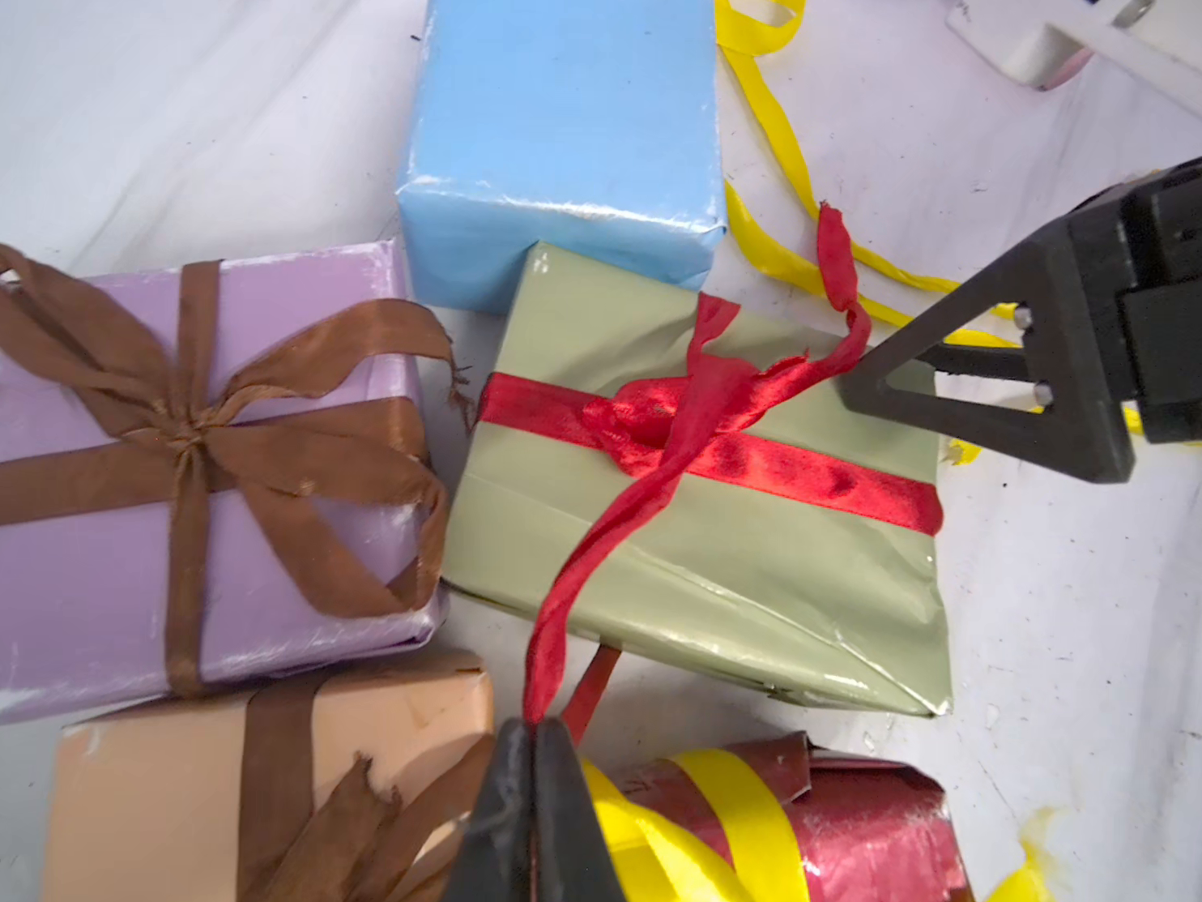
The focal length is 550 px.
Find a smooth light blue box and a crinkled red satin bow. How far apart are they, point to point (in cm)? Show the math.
Smooth light blue box: pixel (563, 138), depth ~ 22.0 cm
Crinkled red satin bow: pixel (671, 425), depth ~ 19.6 cm
Gap in the image plane ~ 11.5 cm
Depth gap = 22.0 - 19.6 = 2.4 cm
Straight-line distance = sqrt(gap in the image plane**2 + depth gap**2) = sqrt(11.5**2 + 2.4**2) = 11.7 cm
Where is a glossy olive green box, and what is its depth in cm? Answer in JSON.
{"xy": [762, 591], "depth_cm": 18.4}
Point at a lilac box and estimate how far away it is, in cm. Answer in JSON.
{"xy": [55, 647], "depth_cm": 15.6}
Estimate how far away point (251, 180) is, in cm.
29.6
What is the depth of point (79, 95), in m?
0.303
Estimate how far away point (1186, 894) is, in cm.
22.8
